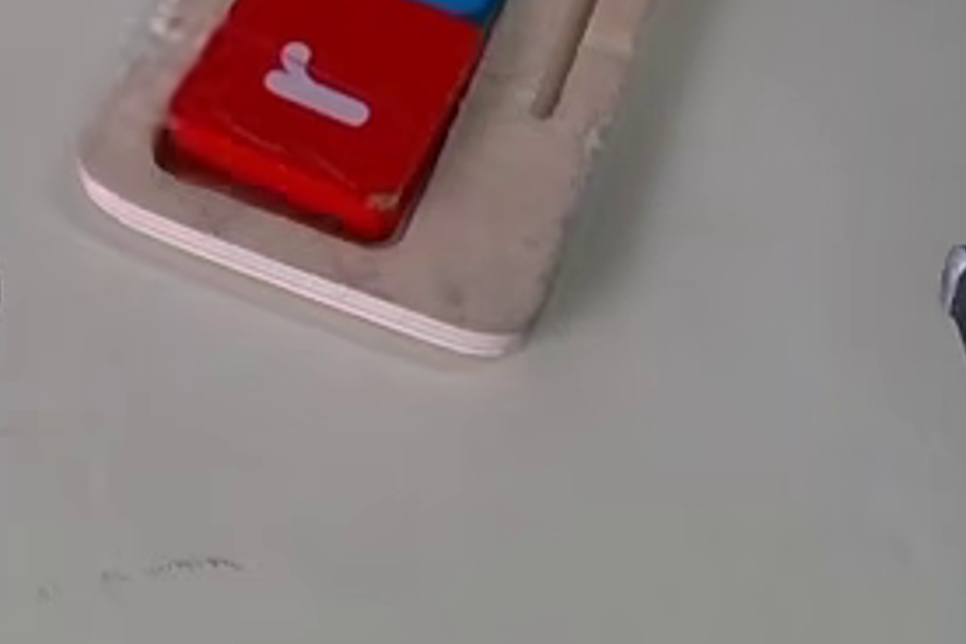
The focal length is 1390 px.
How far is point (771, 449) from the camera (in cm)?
16.1
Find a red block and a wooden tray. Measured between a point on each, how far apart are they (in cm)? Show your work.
Red block: at (323, 89), depth ≈ 17.0 cm
Wooden tray: at (463, 281), depth ≈ 16.4 cm
Offset in the image plane ≈ 2.9 cm
Depth offset = 17.0 - 16.4 = 0.6 cm
Distance = √(offset in the image plane² + depth offset²) = √(2.9² + 0.6²) = 3.0 cm
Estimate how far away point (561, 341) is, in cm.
16.5
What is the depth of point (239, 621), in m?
0.14
